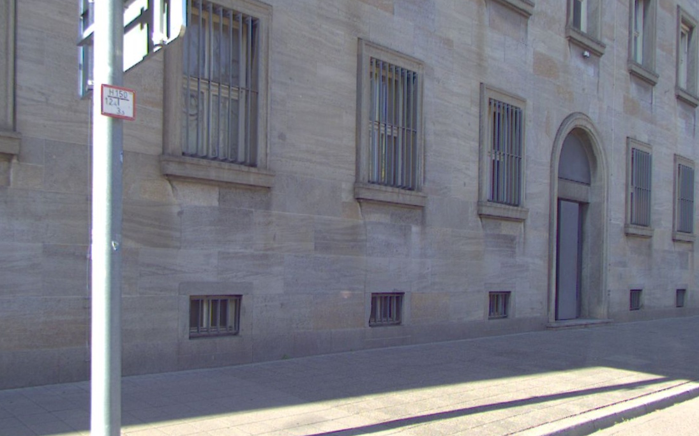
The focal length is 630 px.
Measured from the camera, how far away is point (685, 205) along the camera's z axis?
19.7 meters

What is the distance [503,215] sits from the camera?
1293cm

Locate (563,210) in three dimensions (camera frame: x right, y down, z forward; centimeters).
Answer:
(488, -13, 1519)

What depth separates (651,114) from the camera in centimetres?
1824

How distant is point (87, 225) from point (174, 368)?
194 cm

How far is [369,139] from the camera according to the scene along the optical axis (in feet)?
34.5

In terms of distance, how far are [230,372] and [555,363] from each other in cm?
488

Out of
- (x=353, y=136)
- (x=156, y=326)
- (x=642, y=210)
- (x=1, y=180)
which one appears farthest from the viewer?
(x=642, y=210)

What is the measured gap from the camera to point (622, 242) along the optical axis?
1677cm

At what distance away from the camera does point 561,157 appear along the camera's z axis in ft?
48.0

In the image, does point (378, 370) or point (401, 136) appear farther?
point (401, 136)

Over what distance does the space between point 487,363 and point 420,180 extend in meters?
3.27

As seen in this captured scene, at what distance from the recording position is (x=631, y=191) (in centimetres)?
1716

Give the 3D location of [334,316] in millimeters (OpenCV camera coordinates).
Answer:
(-238, 1430, 9466)

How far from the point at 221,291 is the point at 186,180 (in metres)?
1.45

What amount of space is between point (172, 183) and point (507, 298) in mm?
7887

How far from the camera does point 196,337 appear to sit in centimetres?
773

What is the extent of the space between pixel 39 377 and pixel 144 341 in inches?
49.4

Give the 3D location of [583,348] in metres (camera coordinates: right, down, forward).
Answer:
(3.95, 2.15, 11.02)

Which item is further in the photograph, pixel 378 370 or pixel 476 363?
pixel 476 363

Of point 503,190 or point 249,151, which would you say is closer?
point 249,151

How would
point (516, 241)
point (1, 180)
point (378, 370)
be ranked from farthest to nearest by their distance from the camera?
point (516, 241) → point (378, 370) → point (1, 180)

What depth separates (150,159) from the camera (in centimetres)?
742
